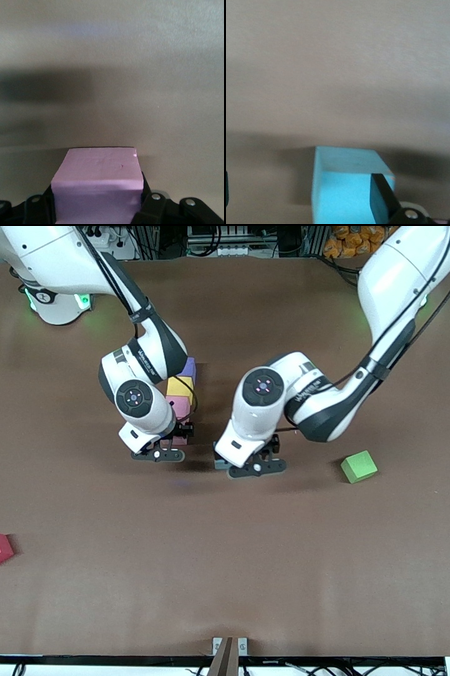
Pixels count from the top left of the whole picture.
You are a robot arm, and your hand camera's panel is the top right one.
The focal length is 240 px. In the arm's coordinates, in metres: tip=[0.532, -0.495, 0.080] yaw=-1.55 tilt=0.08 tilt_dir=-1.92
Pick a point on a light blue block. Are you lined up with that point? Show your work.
Light blue block: pixel (345, 197)
Going straight down, the gripper lands at: (298, 145)
Offset right in the image ≈ 0.037 m
Offset up in the image ≈ -0.024 m
Image right, in the arm's axes = (cos(yaw), sin(yaw)) = (cos(-1.55), sin(-1.55)) = (0.021, -1.000)
Image up, in the arm's axes = (-sin(yaw), cos(yaw)) = (1.000, 0.021)
Move = offset right * image right + offset up * image up = 0.037 * (0.021, -1.000) + (-0.024) * (1.000, 0.021) = (-0.023, -0.038) m
Target = tip + move = (0.532, -0.495) + (-0.023, -0.038) = (0.509, -0.533) m
Distance to move = sqrt((-0.023)^2 + (-0.038)^2) = 0.044 m
Lined up (within 0.02 m)? 0.044 >= 0.02, so no
